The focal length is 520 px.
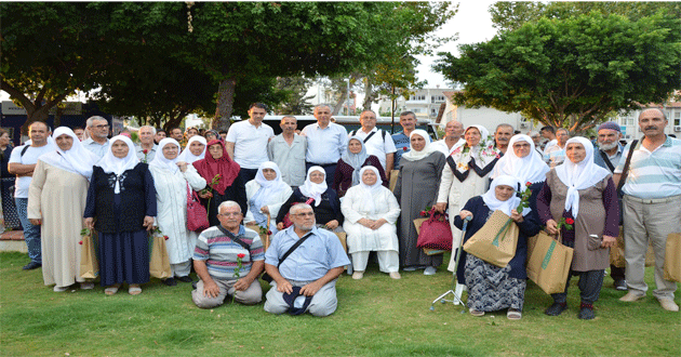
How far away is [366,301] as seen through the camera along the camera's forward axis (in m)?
5.39

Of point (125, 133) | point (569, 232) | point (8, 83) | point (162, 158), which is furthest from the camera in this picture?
point (8, 83)

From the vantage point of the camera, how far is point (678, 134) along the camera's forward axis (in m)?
52.5

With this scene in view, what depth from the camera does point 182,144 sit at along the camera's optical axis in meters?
9.95

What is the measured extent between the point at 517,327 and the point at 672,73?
21.5 m

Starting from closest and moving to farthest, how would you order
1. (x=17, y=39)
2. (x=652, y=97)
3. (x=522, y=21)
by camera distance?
(x=17, y=39) → (x=652, y=97) → (x=522, y=21)

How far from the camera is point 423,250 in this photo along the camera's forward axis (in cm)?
661

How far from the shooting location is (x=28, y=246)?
6.84 meters

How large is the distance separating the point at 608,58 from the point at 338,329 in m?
22.0

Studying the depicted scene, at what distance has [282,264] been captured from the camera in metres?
5.12

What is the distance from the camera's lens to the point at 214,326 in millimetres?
4582

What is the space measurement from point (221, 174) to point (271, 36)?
887 cm

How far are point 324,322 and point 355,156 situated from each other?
2.79 meters

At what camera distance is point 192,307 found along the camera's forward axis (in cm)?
515

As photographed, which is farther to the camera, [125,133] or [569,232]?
[125,133]

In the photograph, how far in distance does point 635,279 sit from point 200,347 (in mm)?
4290

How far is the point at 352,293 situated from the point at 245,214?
1.81 meters

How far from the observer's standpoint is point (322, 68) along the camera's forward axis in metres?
16.8

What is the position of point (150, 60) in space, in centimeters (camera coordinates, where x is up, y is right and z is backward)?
(436, -699, -1925)

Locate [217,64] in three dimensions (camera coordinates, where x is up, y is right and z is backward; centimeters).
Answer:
(357, -385, -1638)

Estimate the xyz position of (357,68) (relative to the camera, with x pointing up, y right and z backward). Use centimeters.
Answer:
(360, 55, -1712)

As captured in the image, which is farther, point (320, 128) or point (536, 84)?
point (536, 84)

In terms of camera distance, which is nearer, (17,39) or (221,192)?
(221,192)
